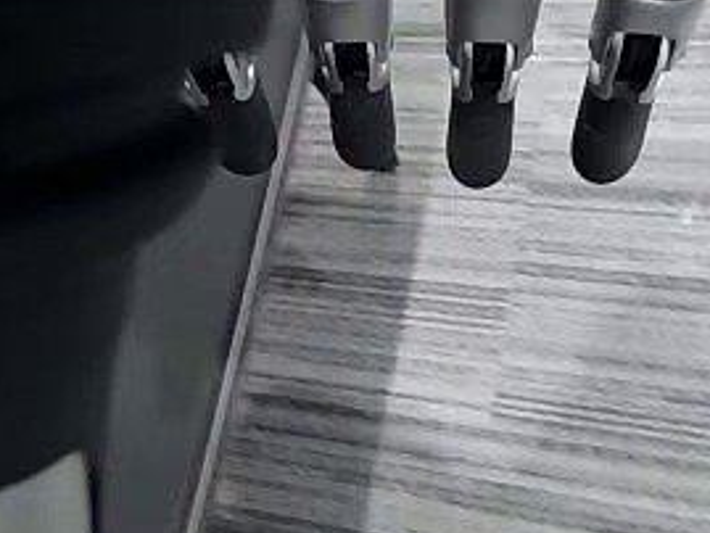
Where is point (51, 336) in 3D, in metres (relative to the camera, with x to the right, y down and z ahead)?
(-0.023, 0.006, 0.067)

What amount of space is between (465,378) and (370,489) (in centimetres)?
11.0

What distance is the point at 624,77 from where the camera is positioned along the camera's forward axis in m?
0.148

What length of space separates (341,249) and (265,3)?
621mm

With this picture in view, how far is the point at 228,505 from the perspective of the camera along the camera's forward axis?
2.141ft

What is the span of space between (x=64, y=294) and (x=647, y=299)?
58.3cm

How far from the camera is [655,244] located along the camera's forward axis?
2.004 feet

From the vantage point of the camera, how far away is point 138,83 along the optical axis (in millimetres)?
63

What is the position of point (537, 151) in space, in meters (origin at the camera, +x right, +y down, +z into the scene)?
(0.144, -0.090, 0.667)

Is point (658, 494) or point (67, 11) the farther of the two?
point (658, 494)

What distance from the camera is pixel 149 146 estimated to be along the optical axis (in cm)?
6.6

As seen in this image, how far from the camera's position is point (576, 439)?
1.906ft

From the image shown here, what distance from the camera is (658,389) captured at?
0.574 metres

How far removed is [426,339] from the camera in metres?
0.645

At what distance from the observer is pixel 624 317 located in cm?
60.0

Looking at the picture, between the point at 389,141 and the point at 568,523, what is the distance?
1.478ft

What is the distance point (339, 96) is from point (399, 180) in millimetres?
529

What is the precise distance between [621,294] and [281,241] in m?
0.285

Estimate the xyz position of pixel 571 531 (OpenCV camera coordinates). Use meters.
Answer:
(0.150, 0.185, 0.560)
